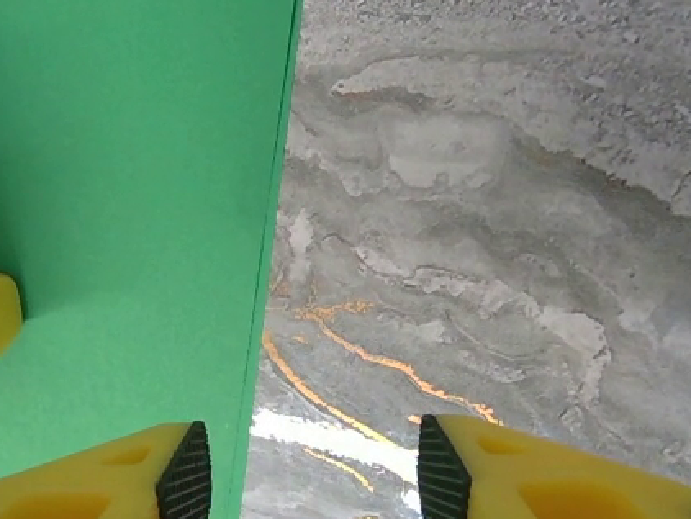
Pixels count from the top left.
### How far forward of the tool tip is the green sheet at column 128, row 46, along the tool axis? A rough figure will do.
8 centimeters forward.

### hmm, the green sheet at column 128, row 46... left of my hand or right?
Pretty sure it's left.

